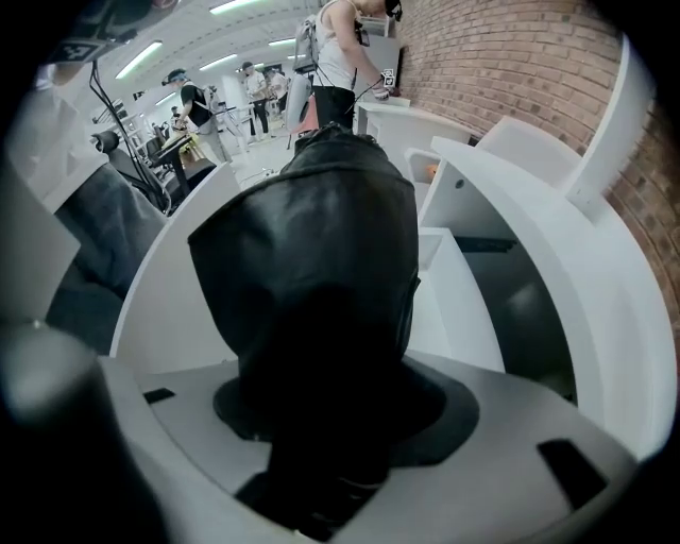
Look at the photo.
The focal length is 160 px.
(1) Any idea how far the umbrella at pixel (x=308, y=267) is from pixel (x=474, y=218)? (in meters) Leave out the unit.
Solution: 0.289
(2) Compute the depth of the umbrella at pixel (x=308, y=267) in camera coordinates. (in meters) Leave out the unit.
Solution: 0.062
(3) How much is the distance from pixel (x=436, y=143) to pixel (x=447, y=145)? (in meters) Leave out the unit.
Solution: 0.019
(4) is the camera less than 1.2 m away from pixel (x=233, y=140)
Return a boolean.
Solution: False
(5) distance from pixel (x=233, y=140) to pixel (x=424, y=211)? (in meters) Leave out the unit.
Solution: 4.060
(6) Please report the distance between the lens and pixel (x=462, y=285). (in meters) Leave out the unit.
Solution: 0.183
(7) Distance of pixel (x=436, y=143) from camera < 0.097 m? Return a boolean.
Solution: False
